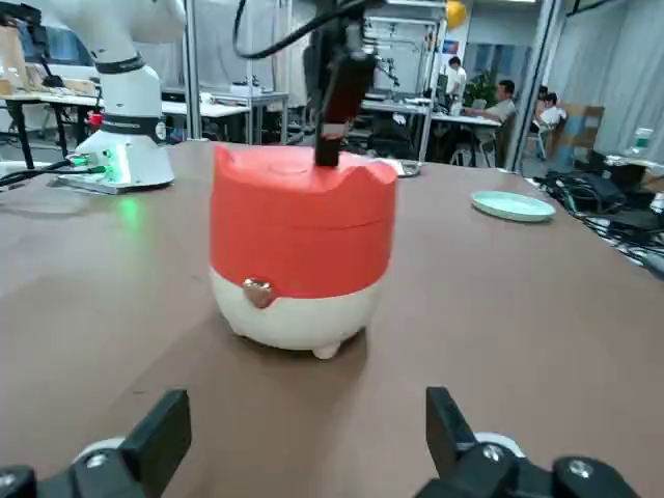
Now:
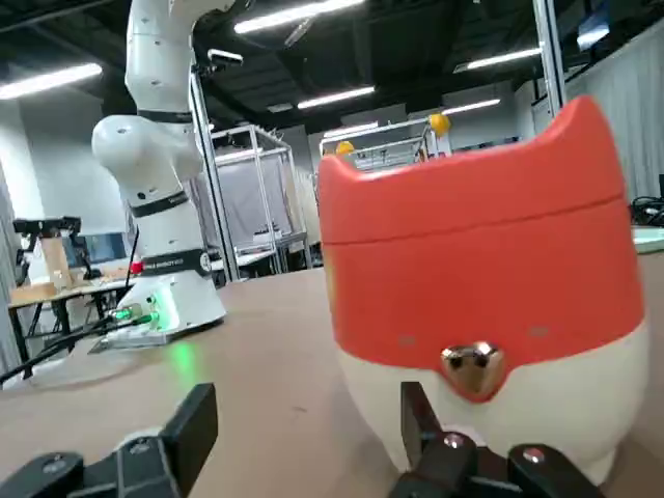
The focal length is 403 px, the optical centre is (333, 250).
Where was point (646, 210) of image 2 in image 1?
[556, 181]
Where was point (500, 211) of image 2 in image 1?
[286, 220]
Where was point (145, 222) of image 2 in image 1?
[108, 80]
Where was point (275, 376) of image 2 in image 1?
[191, 248]
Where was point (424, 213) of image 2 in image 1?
[250, 208]
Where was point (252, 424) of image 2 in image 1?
[161, 281]
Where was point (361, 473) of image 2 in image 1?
[213, 325]
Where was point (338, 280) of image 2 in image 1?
[210, 221]
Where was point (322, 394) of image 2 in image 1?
hidden
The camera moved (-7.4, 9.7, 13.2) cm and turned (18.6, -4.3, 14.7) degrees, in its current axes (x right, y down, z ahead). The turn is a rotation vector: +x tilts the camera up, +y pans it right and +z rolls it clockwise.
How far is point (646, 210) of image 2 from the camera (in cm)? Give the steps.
Match in image 1: (556, 181)
Lens distortion: small
Without the rotation = (556, 181) rotated by (-18.6, 4.3, -14.7) degrees = (582, 252)
Disparity in x = 582 − 646 = -64 px
Pixels from centre = 582 − 333 = 249 px
Depth = (focal length × move right − pixels from centre × move ahead) / disparity = (403 × (-7.4) − 249 × 13.2) / (-64) = (-2982.2 − 3286.8) / (-64) = -6269 / (-64) = 98.0 cm
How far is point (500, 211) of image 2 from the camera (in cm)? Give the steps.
Match in image 1: (286, 220)
Lens distortion: small
Without the rotation = (286, 220) rotated by (-18.6, 4.3, -14.7) degrees = (326, 361)
Disparity in x = 326 − 500 = -174 px
Pixels from centre = 326 − 333 = -7 px
Depth = (focal length × move right − pixels from centre × move ahead) / disparity = (403 × (-7.4) − (-7) × 13.2) / (-174) = (-2982.2 − (-92.4)) / (-174) = -2889.8 / (-174) = 16.6 cm
